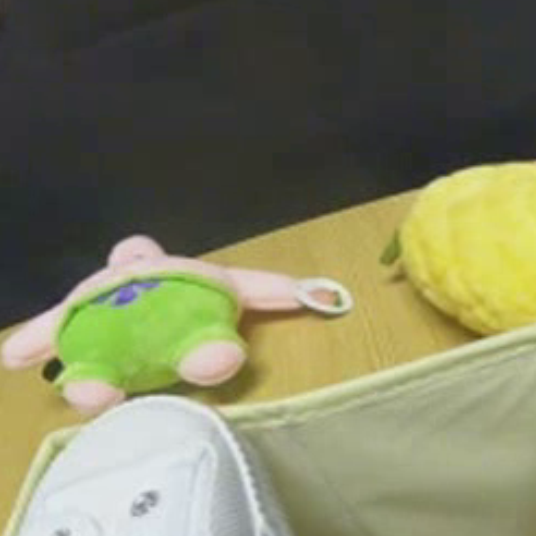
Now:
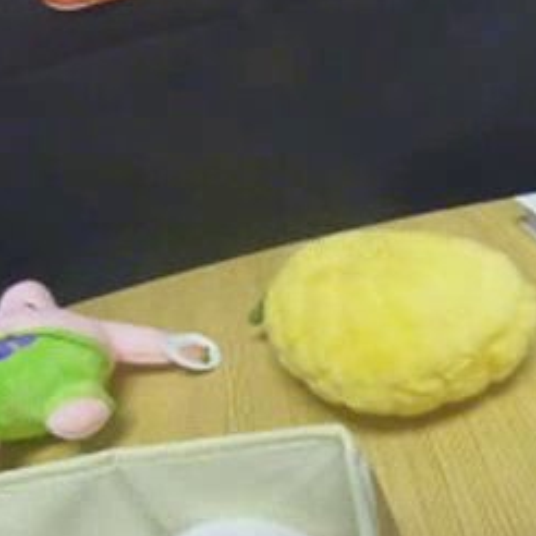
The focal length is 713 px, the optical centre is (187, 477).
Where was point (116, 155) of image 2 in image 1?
[216, 110]
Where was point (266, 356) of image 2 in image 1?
[406, 295]
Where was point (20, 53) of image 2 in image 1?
[95, 18]
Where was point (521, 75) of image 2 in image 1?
out of view
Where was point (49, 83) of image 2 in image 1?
[139, 40]
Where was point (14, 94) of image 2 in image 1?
[104, 53]
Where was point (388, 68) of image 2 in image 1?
[484, 13]
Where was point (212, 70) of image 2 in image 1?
[307, 20]
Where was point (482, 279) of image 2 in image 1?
out of view
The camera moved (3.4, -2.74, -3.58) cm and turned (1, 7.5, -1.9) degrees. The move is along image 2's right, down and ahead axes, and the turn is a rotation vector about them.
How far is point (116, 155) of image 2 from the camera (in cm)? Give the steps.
In image 1: (216, 110)
Lens distortion: too large to triangulate
Depth by eye ≈ 68.0 cm
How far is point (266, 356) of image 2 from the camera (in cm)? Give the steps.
In image 1: (406, 295)
Lens distortion: too large to triangulate
Depth by eye ≈ 52.6 cm
